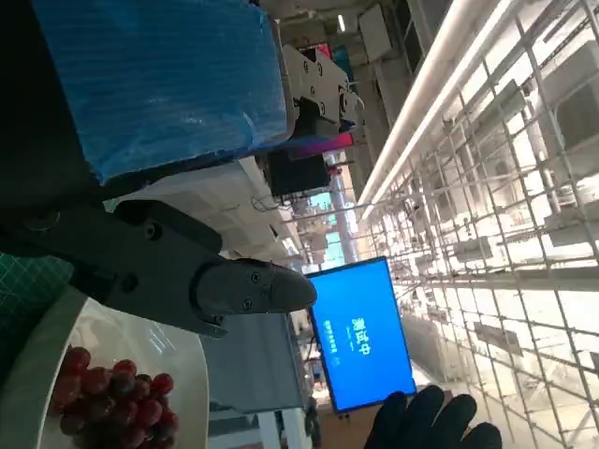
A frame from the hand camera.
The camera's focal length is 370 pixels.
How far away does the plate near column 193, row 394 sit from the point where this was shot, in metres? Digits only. 0.412
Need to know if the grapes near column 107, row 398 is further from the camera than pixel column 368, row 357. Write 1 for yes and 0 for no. 0
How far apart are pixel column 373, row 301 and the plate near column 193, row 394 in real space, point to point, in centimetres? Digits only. 107.4
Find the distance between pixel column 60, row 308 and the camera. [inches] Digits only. 9.9
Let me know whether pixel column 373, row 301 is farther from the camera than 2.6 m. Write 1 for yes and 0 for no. 0
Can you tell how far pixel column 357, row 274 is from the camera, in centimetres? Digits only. 141.0
